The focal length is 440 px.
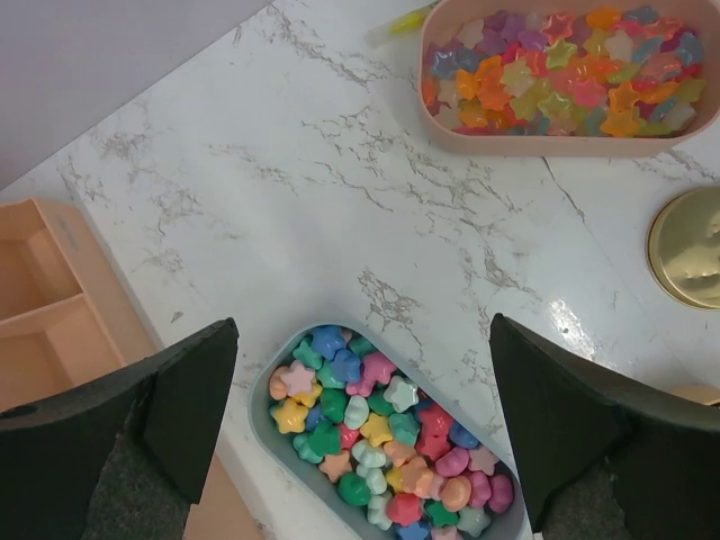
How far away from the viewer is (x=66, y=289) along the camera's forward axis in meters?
0.348

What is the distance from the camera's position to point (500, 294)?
1.040 ft

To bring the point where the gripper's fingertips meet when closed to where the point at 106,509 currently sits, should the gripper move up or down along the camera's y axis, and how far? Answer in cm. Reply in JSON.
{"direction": "down", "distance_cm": 2.3}

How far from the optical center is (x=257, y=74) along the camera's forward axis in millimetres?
344

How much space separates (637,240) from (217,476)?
0.345 metres

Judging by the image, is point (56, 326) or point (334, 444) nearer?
point (334, 444)

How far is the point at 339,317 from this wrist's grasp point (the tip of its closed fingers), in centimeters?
18.1

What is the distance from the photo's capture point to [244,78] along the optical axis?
345mm

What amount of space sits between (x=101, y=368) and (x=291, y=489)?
167 mm

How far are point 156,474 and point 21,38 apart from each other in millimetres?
302

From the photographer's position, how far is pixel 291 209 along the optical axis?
0.336 meters

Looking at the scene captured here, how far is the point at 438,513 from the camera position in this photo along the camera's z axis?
29.5 centimetres

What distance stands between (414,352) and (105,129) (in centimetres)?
30.6

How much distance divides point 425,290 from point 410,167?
0.092 meters

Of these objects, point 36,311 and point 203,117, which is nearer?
point 36,311

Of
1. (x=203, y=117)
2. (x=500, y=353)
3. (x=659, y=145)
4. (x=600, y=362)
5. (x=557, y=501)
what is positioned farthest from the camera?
(x=203, y=117)

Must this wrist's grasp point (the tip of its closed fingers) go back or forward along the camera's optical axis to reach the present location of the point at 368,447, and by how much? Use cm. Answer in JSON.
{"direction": "forward", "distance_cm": 15.2}

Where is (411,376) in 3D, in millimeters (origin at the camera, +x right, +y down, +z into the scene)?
(29, 67, 283)

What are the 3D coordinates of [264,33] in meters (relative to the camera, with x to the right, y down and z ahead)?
(-0.080, -0.188, 0.345)

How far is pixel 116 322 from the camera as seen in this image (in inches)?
12.44

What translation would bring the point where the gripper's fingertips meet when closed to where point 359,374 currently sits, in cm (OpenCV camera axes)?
(-0.3, 5.0, 14.8)

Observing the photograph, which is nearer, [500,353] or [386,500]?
[500,353]

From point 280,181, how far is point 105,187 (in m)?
0.147

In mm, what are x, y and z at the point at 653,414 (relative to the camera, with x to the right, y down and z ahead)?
(45, 23, 69)

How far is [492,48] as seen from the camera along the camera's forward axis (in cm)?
30.5

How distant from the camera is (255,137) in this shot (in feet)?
1.122

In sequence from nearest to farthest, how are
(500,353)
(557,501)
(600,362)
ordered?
(557,501)
(500,353)
(600,362)
